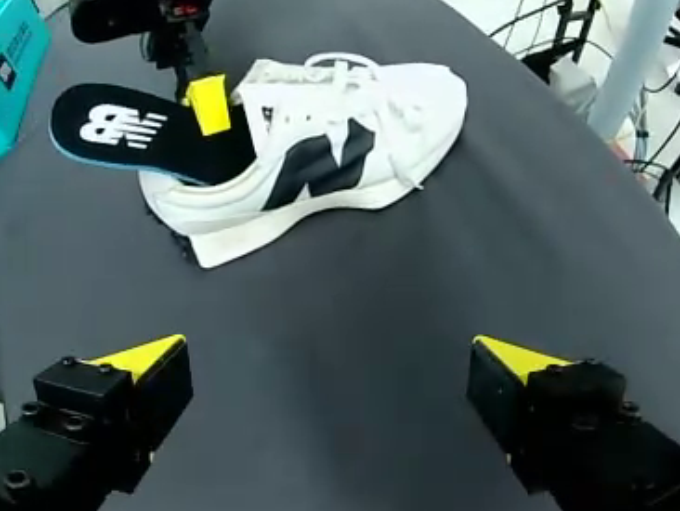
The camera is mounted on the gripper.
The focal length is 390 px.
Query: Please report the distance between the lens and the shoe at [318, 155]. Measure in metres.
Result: roughly 0.28 metres
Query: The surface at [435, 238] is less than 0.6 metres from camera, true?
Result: yep
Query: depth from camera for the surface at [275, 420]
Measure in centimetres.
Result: roughly 26 centimetres
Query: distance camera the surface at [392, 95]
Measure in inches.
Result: roughly 11 inches
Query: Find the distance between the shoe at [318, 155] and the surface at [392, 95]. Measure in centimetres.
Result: roughly 8 centimetres
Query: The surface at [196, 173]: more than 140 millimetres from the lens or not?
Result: yep
